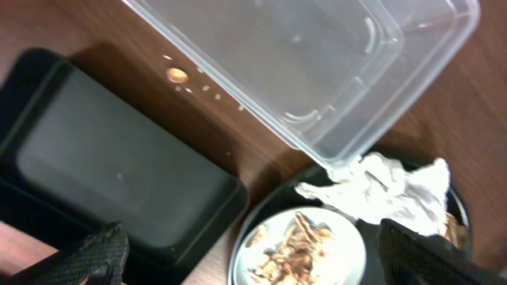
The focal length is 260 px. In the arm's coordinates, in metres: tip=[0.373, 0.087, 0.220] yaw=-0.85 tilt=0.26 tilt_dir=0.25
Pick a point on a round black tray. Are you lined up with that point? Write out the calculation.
Round black tray: pixel (283, 199)
Spot straight below the gripper: (231, 129)
Error right in the image ≈ 0.069 m
Error up in the image ≈ -0.094 m
Image right, in the arm's axes = (cos(yaw), sin(yaw)) = (cos(-0.85), sin(-0.85)) = (0.660, -0.751)
Image up, in the arm's axes = (-sin(yaw), cos(yaw)) = (0.751, 0.660)
Move = error right × image right + error up × image up = 0.069 × (0.660, -0.751) + (-0.094) × (0.751, 0.660) = (-0.025, -0.114) m
Goal = tip + move = (0.373, 0.087) + (-0.025, -0.114) = (0.348, -0.027) m
Length of the move = √((-0.025)² + (-0.114)²) = 0.117 m
Lined up (within 0.02 m)? 0.117 ≥ 0.02, so no
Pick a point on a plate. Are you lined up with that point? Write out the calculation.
Plate: pixel (345, 248)
Spot straight below the gripper: (231, 129)
Error right in the image ≈ 0.162 m
Error up in the image ≈ -0.176 m
Image right, in the arm's axes = (cos(yaw), sin(yaw)) = (cos(-0.85), sin(-0.85)) = (0.660, -0.751)
Image up, in the arm's axes = (-sin(yaw), cos(yaw)) = (0.751, 0.660)
Move = error right × image right + error up × image up = 0.162 × (0.660, -0.751) + (-0.176) × (0.751, 0.660) = (-0.025, -0.238) m
Goal = tip + move = (0.373, 0.087) + (-0.025, -0.238) = (0.348, -0.151) m
Length of the move = √((-0.025)² + (-0.238)²) = 0.239 m
Lined up (within 0.02 m)? 0.239 ≥ 0.02, so no
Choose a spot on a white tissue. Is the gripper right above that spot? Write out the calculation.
White tissue: pixel (377, 192)
Spot straight below the gripper: (231, 129)
Error right in the image ≈ 0.179 m
Error up in the image ≈ -0.075 m
Image right, in the arm's axes = (cos(yaw), sin(yaw)) = (cos(-0.85), sin(-0.85)) = (0.660, -0.751)
Image up, in the arm's axes = (-sin(yaw), cos(yaw)) = (0.751, 0.660)
Move = error right × image right + error up × image up = 0.179 × (0.660, -0.751) + (-0.075) × (0.751, 0.660) = (0.062, -0.184) m
Goal = tip + move = (0.373, 0.087) + (0.062, -0.184) = (0.435, -0.097) m
Length of the move = √(0.062² + (-0.184)²) = 0.194 m
Lined up (within 0.02 m)? 0.194 ≥ 0.02, so no
